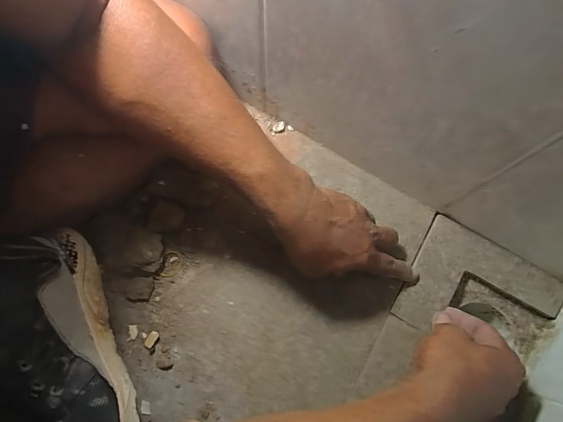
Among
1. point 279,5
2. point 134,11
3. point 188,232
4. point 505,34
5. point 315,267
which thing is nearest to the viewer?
point 505,34

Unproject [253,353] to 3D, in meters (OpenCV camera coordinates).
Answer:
(-0.032, 0.160, 0.405)

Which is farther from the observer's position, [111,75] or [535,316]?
[535,316]

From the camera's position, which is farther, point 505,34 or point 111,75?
point 111,75

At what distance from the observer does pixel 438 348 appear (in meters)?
0.348

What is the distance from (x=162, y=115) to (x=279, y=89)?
17.8cm

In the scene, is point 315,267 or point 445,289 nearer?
point 315,267

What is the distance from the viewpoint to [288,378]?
39.9 centimetres

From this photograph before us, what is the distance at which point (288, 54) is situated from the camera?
0.354 m

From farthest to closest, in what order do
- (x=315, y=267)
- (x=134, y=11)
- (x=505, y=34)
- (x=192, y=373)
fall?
(x=192, y=373) → (x=315, y=267) → (x=134, y=11) → (x=505, y=34)

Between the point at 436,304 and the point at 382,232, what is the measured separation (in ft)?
0.375

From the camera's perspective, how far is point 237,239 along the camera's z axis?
437 millimetres

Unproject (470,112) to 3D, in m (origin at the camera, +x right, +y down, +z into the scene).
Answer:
(0.147, -0.077, 0.294)

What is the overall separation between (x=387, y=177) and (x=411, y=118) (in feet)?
0.396

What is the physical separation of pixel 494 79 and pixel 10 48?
393 millimetres

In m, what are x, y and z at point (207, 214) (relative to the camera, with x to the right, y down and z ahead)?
(-0.093, 0.004, 0.441)

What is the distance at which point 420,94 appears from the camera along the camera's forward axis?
307 millimetres

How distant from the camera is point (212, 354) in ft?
1.316

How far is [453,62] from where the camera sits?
0.263 metres

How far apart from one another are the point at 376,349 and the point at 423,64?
0.976 ft

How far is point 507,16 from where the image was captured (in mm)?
218

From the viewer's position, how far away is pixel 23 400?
0.963 ft

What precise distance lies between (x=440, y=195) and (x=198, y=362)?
1.079ft
